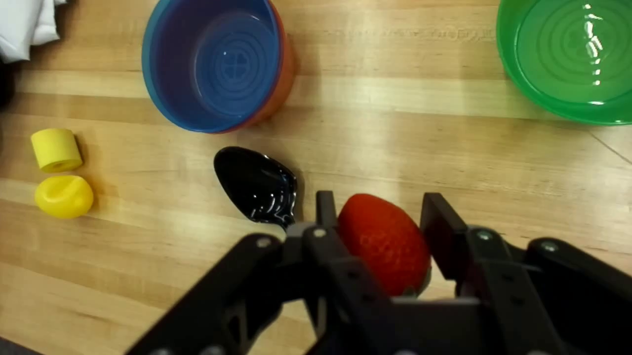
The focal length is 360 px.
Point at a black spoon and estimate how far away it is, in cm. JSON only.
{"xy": [254, 185], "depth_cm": 29.9}
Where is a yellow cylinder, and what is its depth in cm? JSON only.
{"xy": [56, 151], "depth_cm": 36.7}
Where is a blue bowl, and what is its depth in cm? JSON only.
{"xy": [217, 64], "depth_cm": 31.4}
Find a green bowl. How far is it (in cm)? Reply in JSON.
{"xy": [563, 64], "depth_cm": 24.3}
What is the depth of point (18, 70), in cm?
42.5
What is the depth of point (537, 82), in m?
0.249
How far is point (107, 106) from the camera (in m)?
0.382
